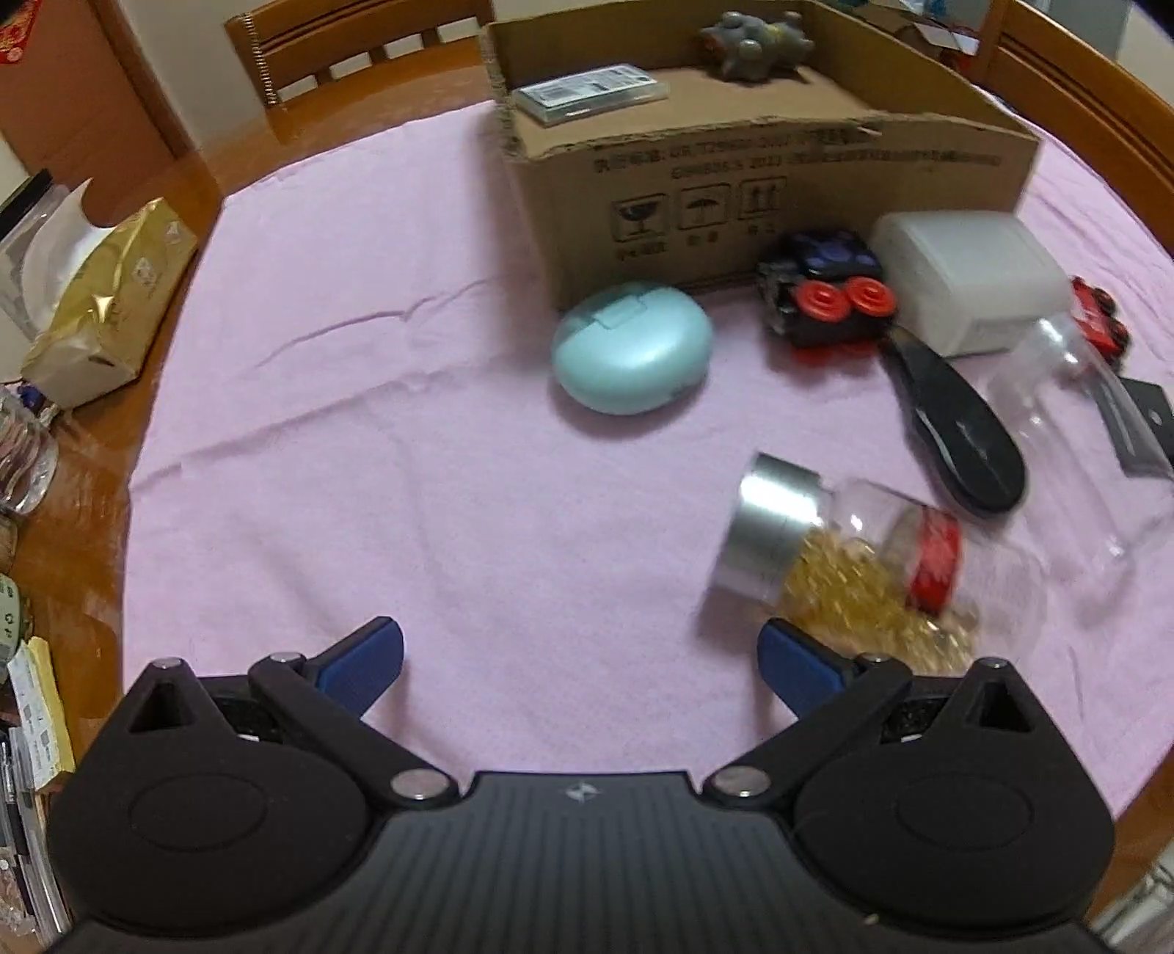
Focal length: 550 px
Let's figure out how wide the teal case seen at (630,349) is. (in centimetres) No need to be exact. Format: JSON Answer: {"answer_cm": 6}
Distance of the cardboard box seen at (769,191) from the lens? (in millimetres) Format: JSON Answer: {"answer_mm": 173}
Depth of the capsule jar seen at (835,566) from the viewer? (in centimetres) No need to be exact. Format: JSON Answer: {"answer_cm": 12}
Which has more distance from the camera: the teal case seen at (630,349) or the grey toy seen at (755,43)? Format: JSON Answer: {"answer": "grey toy"}
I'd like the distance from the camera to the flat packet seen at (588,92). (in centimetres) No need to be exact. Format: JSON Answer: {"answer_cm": 27}
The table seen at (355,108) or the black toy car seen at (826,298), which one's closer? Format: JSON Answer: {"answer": "black toy car"}
